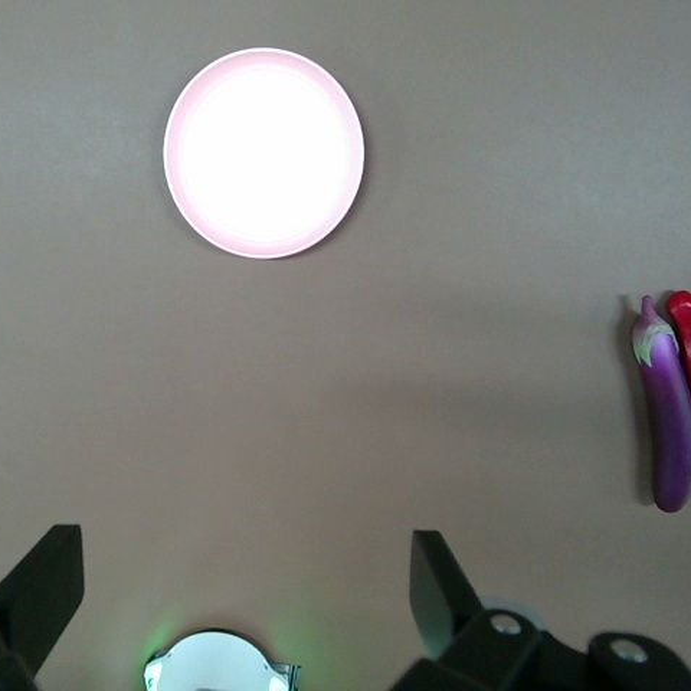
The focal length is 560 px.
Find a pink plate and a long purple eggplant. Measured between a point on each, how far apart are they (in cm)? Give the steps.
Pink plate: at (264, 150), depth ≈ 56.3 cm
Long purple eggplant: at (675, 439), depth ≈ 59.3 cm
Difference across the image ≈ 53.2 cm
Depth difference = 59.3 − 56.3 = 3.0 cm
Distance = √(difference across the image² + depth difference²) = √(53.2² + 3.0²) = 53.3 cm
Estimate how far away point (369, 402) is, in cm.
63.2
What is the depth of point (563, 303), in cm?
59.6
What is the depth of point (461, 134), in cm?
55.8
